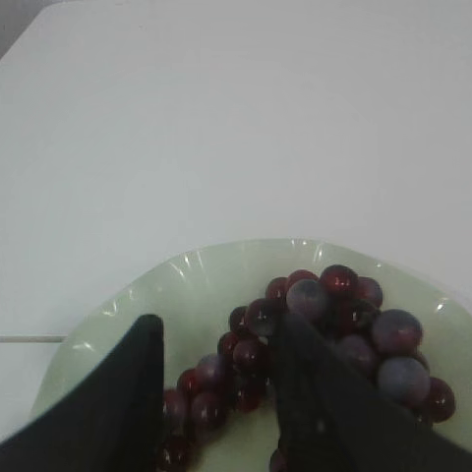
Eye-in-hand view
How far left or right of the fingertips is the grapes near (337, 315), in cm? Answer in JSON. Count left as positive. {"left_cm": -5.4}
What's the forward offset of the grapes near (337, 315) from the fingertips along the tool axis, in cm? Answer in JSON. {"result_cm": 8.9}
